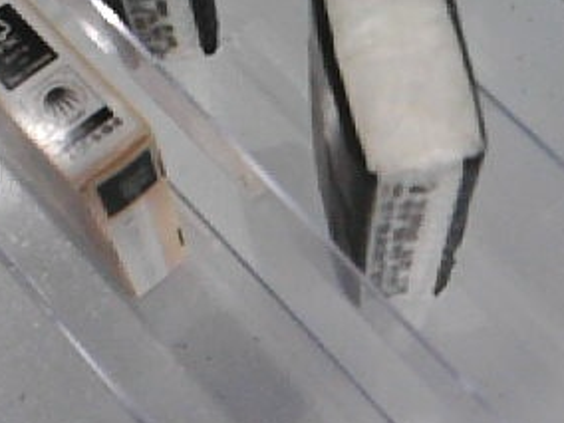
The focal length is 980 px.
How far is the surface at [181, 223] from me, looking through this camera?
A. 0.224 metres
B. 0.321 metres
B.
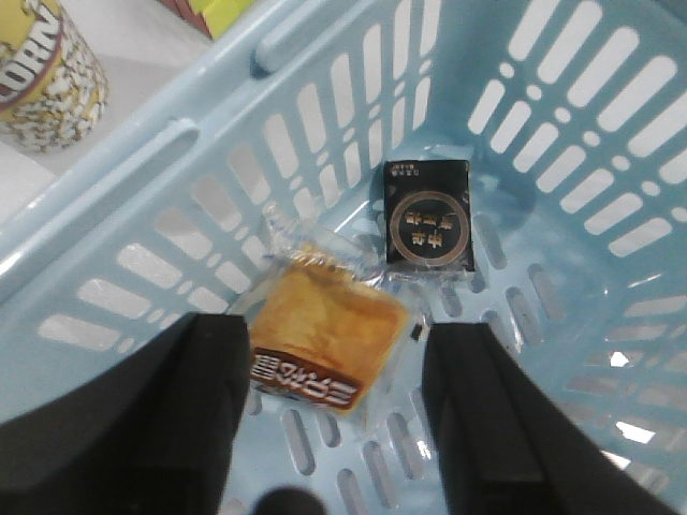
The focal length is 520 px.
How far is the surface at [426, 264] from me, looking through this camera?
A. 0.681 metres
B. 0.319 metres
B.
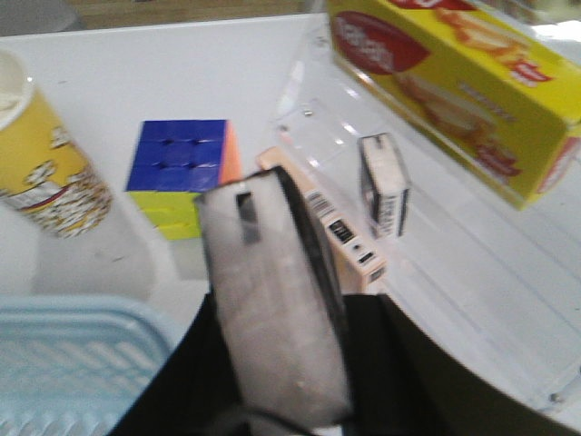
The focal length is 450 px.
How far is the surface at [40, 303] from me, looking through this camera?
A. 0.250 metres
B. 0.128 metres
A.
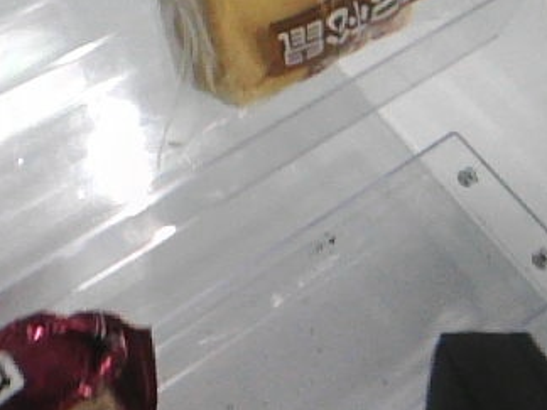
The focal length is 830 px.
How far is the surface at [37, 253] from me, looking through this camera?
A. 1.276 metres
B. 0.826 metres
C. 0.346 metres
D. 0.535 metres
C.
